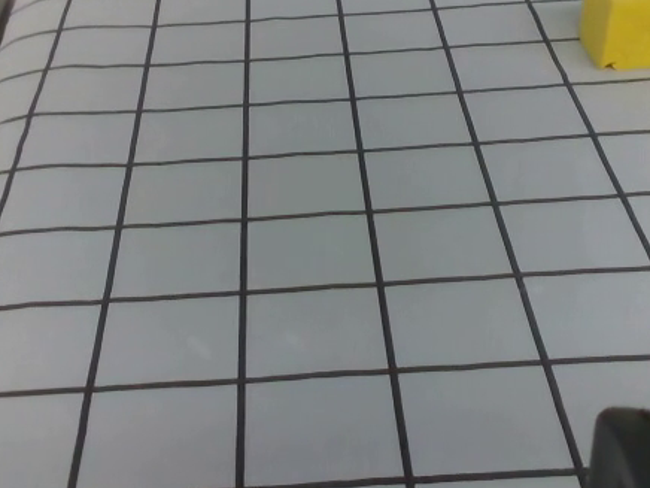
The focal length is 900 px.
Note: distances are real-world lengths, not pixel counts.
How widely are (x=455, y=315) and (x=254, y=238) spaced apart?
88mm

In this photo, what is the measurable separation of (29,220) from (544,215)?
0.212 m

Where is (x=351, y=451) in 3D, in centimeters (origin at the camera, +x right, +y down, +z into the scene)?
(0.8, 6.5, 28.3)

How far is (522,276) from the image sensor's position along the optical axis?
341 mm

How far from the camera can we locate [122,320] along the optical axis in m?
0.330

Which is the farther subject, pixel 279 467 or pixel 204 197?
pixel 204 197

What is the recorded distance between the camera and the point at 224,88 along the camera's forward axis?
453 mm

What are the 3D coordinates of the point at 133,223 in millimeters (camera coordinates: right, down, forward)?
(-79, -9, 373)

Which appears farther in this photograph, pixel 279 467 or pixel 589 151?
pixel 589 151

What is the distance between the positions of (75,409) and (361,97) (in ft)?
0.709

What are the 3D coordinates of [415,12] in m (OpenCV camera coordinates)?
(0.051, -0.130, 0.510)

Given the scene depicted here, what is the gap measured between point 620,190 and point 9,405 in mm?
252

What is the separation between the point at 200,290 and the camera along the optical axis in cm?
34.1

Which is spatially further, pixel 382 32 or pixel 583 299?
pixel 382 32

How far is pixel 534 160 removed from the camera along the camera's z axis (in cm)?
39.9

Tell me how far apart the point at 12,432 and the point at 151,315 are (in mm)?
63

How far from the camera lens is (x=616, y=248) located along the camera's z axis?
35.3 centimetres

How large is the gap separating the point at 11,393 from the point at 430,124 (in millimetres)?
221

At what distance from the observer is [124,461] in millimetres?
283

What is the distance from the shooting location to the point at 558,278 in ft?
1.116

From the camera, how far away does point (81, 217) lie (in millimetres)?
376
